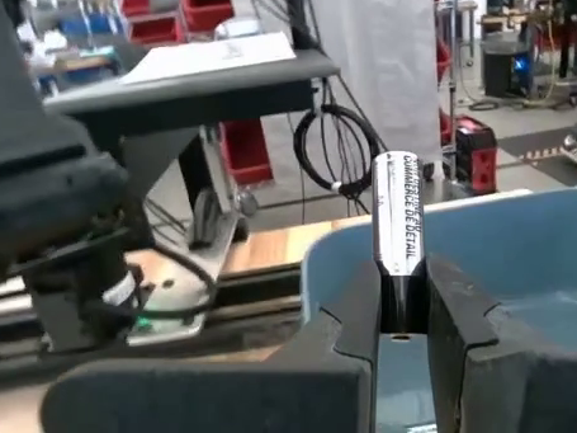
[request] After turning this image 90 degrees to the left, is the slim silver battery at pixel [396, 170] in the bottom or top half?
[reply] Top
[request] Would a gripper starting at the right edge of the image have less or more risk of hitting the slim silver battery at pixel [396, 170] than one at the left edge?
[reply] More
